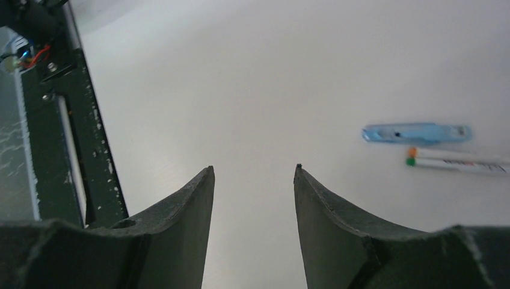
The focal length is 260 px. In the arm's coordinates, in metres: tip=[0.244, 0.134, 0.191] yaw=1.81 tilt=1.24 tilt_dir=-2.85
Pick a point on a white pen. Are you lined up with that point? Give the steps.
White pen: pixel (470, 167)
Going straight down, the gripper lands at: (280, 208)
Offset right in the image ≈ 0.215 m
Offset up in the image ≈ 0.039 m
Image right, in the arm's axes = (cos(yaw), sin(yaw)) = (cos(1.81), sin(1.81)) = (-0.237, 0.972)
Image up, in the arm's axes = (-sin(yaw), cos(yaw)) = (-0.972, -0.237)
Move = offset right × image right + offset up × image up = 0.215 × (-0.237, 0.972) + 0.039 × (-0.972, -0.237) = (-0.089, 0.200) m
Target = tip + move = (0.244, 0.134) + (-0.089, 0.200) = (0.155, 0.334) m
Distance to move = √((-0.089)² + 0.200²) = 0.219 m
Lined up (within 0.02 m)? 0.219 ≥ 0.02, so no
